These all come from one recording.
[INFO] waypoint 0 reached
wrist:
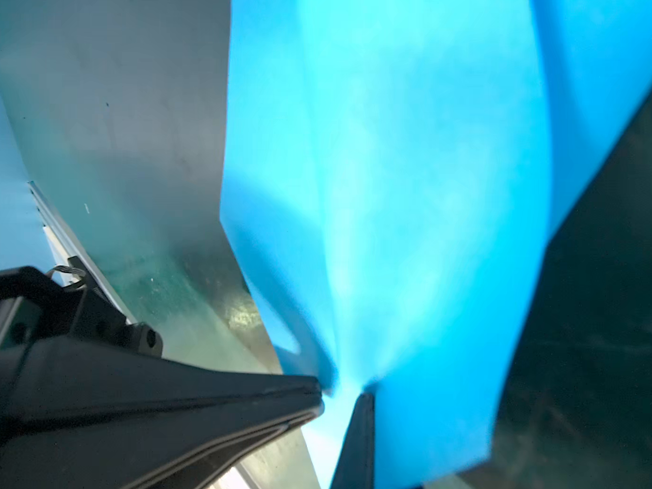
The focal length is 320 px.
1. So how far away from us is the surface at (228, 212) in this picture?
About 0.12 metres.
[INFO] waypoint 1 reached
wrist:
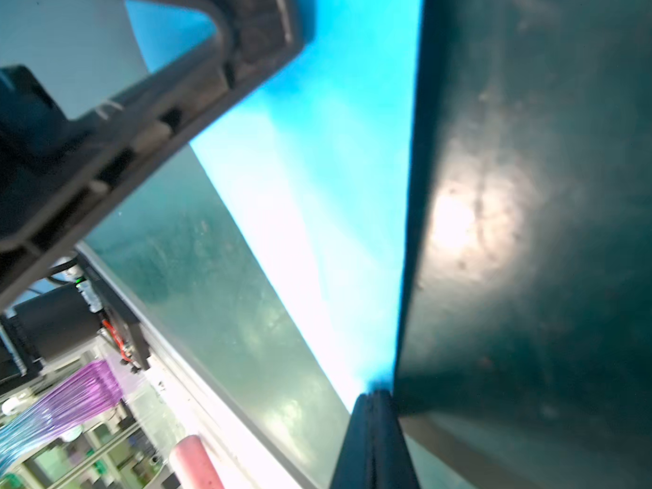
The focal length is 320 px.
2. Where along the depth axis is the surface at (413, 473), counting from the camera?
About 0.06 metres.
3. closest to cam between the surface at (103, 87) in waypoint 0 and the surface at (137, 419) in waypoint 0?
The surface at (137, 419) in waypoint 0.
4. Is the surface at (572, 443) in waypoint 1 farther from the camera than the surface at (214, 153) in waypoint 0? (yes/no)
No.
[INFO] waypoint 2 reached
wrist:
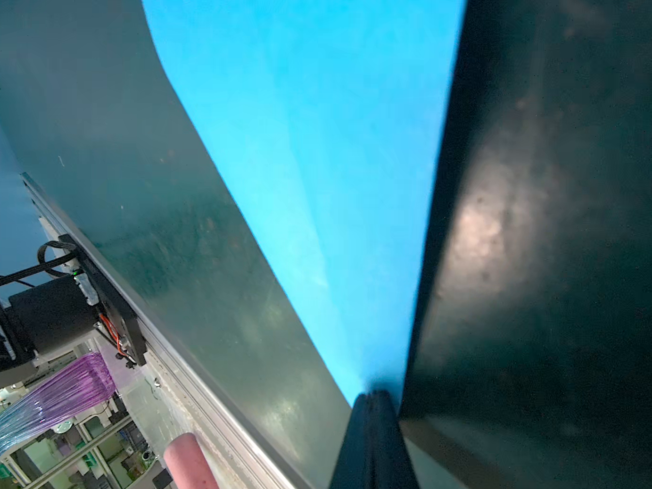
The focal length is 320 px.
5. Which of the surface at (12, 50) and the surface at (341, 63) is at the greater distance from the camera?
The surface at (12, 50).
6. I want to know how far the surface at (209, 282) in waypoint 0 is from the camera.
About 0.17 metres.
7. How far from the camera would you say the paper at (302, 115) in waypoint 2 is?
About 0.07 metres.
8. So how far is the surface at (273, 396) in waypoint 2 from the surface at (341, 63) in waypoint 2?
About 0.15 metres.
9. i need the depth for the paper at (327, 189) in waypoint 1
About 0.08 metres.
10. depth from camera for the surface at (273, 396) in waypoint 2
About 0.16 metres.
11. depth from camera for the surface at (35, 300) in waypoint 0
About 0.12 metres.
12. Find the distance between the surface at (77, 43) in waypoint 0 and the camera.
About 0.19 metres.
